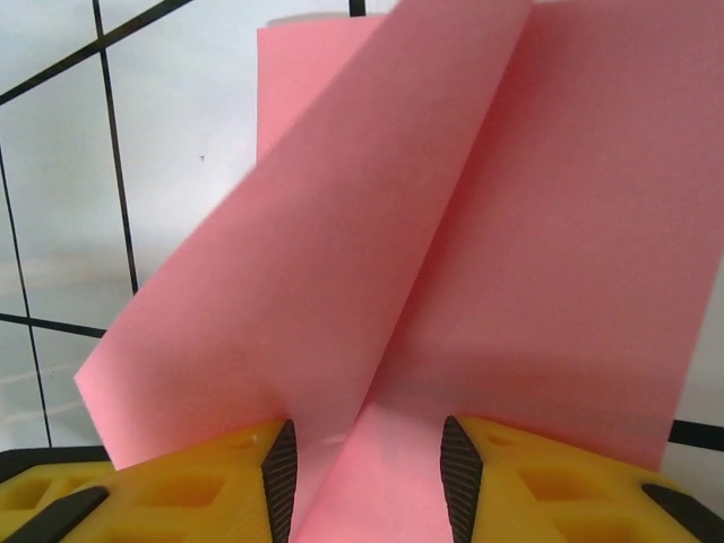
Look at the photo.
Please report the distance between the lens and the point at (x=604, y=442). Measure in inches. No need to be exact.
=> Around 3in.
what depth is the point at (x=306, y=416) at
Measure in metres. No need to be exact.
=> 0.10m from the camera.
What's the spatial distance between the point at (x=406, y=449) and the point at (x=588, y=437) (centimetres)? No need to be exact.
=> Approximately 4cm.
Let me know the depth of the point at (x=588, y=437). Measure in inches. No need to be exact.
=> It's 3in away.
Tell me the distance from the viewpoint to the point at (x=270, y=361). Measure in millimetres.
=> I'd say 94mm.
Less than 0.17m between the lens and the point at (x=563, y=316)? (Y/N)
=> Y
